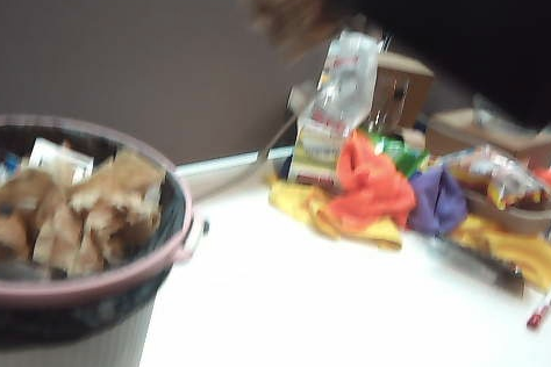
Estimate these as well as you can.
Width across the cloth at <438, 213>, please. I need it in m. -> 0.090 m.
Before I go further, how long is the cloth at <438, 213>? I need it in m. -> 0.132 m.
the depth at the cloth at <438, 213>? I need it in m. -> 0.984 m.
